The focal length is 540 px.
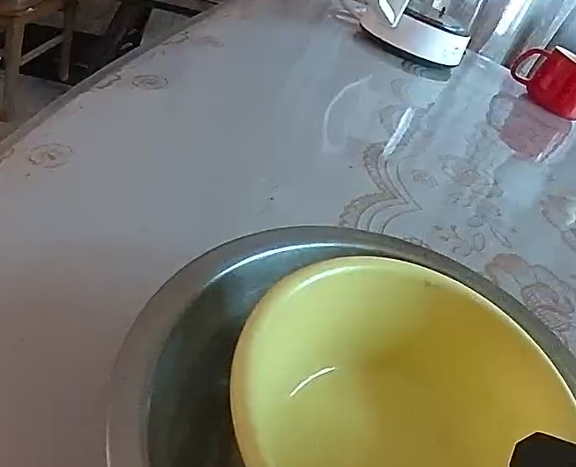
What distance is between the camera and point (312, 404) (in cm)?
15.8

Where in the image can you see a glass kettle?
[431, 6]

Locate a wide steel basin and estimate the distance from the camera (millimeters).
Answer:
(136, 403), 125 millimeters

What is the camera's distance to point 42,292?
0.697 feet

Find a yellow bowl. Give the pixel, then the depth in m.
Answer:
(396,420), 0.163 m

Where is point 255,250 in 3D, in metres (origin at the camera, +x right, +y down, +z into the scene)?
(-0.011, 0.006, 0.181)

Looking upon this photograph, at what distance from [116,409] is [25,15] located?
76.22 inches

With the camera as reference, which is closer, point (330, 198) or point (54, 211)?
point (54, 211)

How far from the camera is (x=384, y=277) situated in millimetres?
171

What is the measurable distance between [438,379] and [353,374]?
0.030 meters

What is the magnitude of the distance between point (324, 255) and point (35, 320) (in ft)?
0.384

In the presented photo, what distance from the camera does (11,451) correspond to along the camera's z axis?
0.512 ft

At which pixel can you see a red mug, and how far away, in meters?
(555, 81), 0.667 meters

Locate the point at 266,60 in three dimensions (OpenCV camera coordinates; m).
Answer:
(-0.023, -0.159, 0.478)

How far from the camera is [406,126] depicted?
45.0 cm

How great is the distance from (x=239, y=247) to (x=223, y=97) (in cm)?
24.0

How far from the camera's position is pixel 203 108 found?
370 millimetres

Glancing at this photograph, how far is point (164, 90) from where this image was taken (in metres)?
0.379

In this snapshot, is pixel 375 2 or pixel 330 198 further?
pixel 375 2

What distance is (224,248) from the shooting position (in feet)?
0.583
